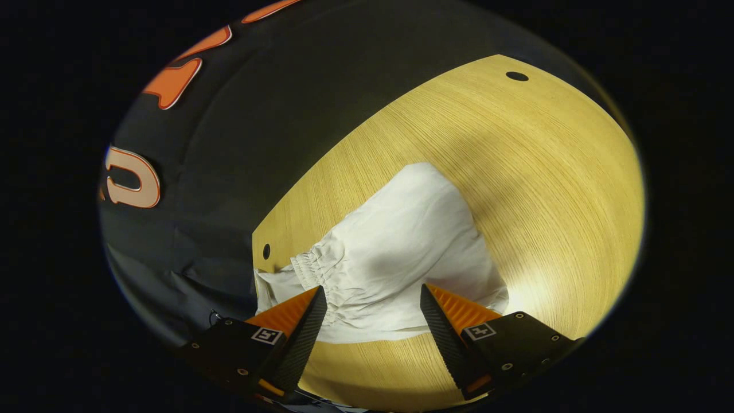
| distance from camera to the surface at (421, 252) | 19.7 cm. |
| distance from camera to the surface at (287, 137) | 35.1 cm. |
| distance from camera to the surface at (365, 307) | 19.9 cm. |
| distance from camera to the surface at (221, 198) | 40.9 cm. |
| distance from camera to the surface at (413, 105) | 32.7 cm. |
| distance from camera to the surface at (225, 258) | 62.8 cm. |
